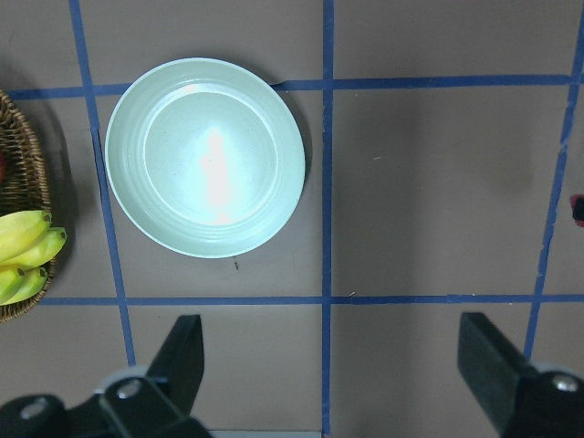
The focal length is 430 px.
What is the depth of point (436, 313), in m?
0.49
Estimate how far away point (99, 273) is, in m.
0.49
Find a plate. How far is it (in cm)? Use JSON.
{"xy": [205, 151], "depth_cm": 43.3}
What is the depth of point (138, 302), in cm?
49.8
